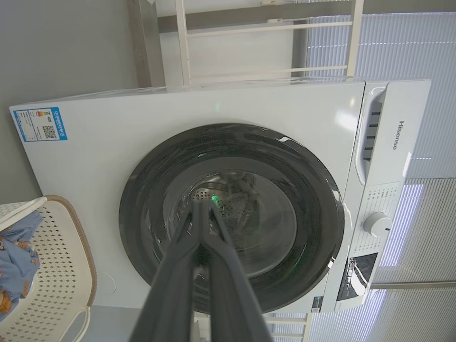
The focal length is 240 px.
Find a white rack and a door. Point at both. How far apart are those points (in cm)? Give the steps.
White rack: pixel (271, 30), depth ≈ 89.1 cm
Door: pixel (312, 208), depth ≈ 45.3 cm
Offset across the image ≈ 59.5 cm
Depth offset = 89.1 − 45.3 = 43.8 cm
Straight-line distance = √(offset across the image² + depth offset²) = √(59.5² + 43.8²) = 73.9 cm
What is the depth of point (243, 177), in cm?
47.8
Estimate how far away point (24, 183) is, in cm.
50.5
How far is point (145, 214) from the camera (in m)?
0.482
